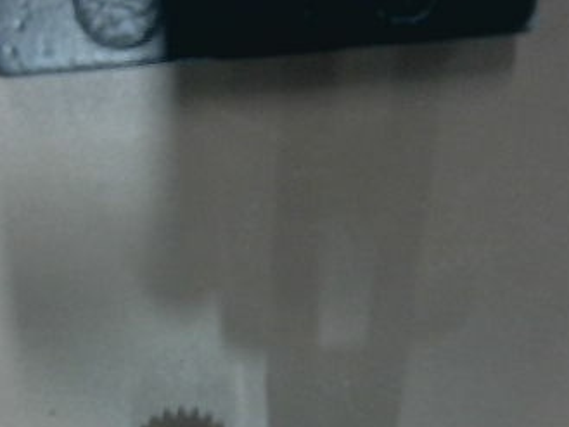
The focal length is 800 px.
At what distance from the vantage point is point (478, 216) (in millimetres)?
156

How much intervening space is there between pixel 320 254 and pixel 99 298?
4.4 cm

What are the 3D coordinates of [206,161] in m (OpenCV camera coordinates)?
(-0.014, -0.009, 0.148)

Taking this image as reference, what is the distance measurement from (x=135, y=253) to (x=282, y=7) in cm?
5.4

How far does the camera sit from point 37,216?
0.149 m

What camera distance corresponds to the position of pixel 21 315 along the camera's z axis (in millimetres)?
156

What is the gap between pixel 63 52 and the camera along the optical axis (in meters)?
0.130

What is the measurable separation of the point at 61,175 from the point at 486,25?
0.078m

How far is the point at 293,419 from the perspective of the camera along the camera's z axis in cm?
16.9

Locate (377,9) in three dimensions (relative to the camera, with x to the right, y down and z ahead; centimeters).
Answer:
(1.5, -3.3, 13.1)

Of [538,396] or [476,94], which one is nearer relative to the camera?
[476,94]

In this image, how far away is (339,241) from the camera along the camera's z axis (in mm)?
156

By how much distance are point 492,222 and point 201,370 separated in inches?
2.57

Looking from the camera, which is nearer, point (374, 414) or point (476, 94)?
point (476, 94)

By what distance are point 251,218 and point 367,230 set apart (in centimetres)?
2.3

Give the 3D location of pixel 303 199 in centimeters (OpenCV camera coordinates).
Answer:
(0.4, -0.3, 15.2)

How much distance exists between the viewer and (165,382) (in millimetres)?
164

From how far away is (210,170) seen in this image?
14.9 cm

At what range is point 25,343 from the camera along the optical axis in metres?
0.158

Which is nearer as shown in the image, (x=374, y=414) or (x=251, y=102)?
(x=251, y=102)
